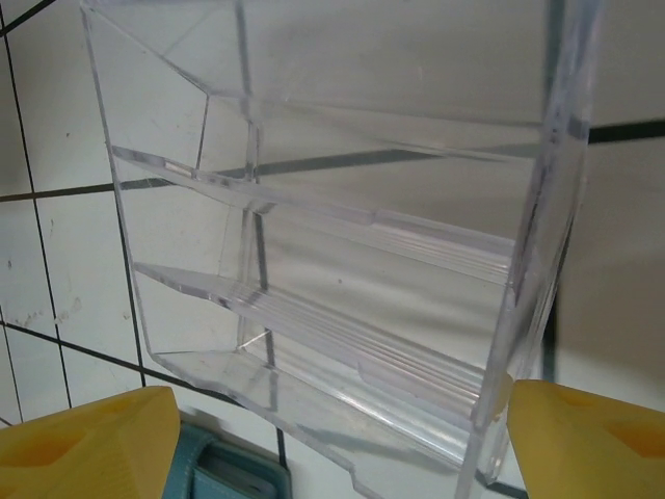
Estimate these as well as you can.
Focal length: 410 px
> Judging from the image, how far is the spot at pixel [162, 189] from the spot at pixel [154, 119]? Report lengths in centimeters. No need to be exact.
~3 centimeters.
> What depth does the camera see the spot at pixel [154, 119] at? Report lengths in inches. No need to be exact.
~7 inches.
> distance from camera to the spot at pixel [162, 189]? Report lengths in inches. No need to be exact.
~7 inches.
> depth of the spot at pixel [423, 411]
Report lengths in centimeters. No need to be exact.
~13 centimeters.
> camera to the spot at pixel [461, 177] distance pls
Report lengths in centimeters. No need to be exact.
~11 centimeters.
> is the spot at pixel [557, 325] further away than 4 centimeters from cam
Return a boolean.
True
